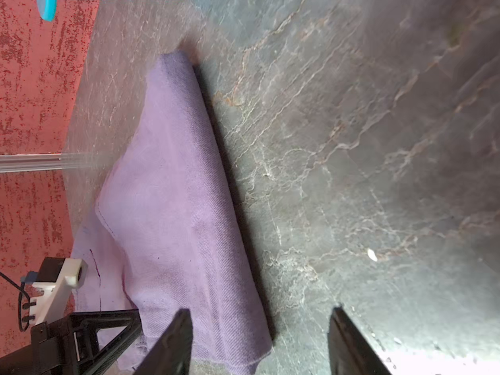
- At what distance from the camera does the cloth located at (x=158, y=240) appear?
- About 29.6 cm.
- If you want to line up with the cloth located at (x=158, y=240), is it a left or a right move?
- Left.
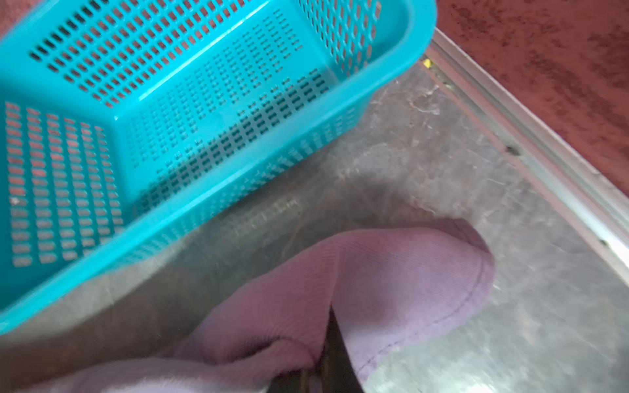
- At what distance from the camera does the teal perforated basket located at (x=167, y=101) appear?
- About 29.3 cm.
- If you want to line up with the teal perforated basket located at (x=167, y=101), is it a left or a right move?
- Left.
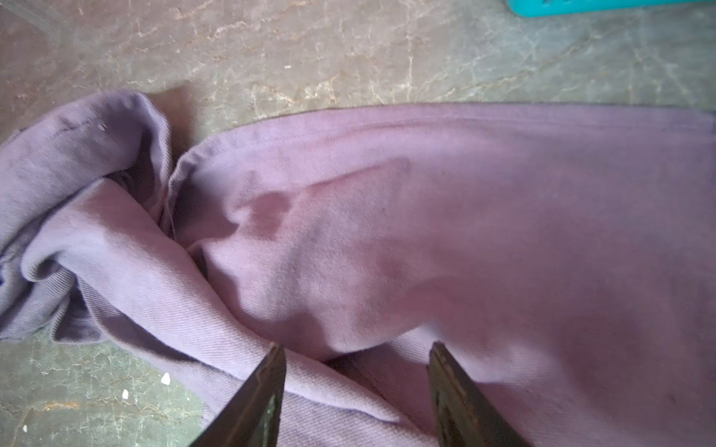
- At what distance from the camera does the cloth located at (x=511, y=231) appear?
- About 15.0 cm.
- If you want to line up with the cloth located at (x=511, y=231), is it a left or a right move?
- Right.
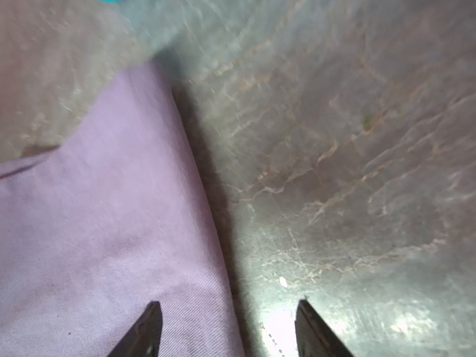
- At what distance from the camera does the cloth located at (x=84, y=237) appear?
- About 18.4 cm.
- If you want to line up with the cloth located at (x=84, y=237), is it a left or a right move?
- Left.
